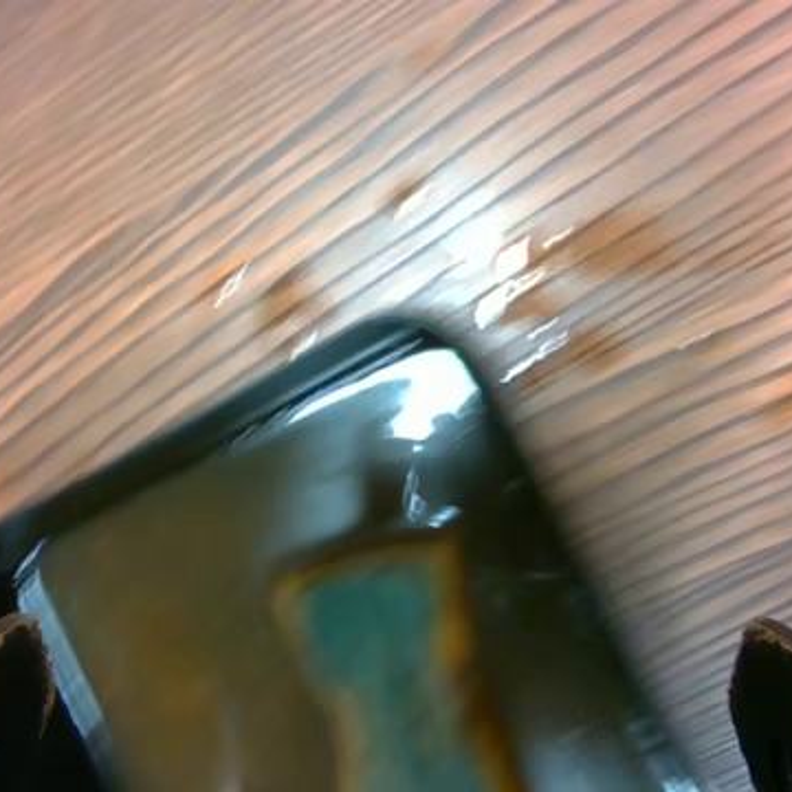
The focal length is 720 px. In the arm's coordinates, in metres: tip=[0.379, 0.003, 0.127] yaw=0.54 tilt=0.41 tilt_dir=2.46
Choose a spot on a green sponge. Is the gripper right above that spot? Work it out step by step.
Green sponge: at (394, 641)
Where the gripper would land: (451, 485)
Error right in the image ≈ -0.018 m
Error up in the image ≈ -0.051 m
Image right, in the arm's axes = (cos(yaw), sin(yaw)) = (cos(0.54), sin(0.54)) = (0.858, 0.514)
Image up, in the arm's axes = (-sin(yaw), cos(yaw)) = (-0.514, 0.858)
Move = error right * image right + error up * image up = -0.018 * (0.858, 0.514) + (-0.051) * (-0.514, 0.858) = (0.011, -0.053) m
Goal = tip + move = (0.379, 0.003) + (0.011, -0.053) = (0.390, -0.050) m
Distance to move = sqrt(0.011^2 + (-0.053)^2) = 0.054 m
Lined up (within 0.02 m)? 0.054 >= 0.02, so no
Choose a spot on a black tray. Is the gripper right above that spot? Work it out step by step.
Black tray: at (155, 559)
Where the gripper would land: (451, 485)
Error right in the image ≈ -0.100 m
Error up in the image ≈ -0.029 m
Image right, in the arm's axes = (cos(yaw), sin(yaw)) = (cos(0.54), sin(0.54)) = (0.858, 0.514)
Image up, in the arm's axes = (-sin(yaw), cos(yaw)) = (-0.514, 0.858)
Move = error right * image right + error up * image up = -0.100 * (0.858, 0.514) + (-0.029) * (-0.514, 0.858) = (-0.071, -0.076) m
Goal = tip + move = (0.379, 0.003) + (-0.071, -0.076) = (0.308, -0.073) m
Distance to move = sqrt((-0.071)^2 + (-0.076)^2) = 0.104 m
Lined up (within 0.02 m)? 0.104 >= 0.02, so no
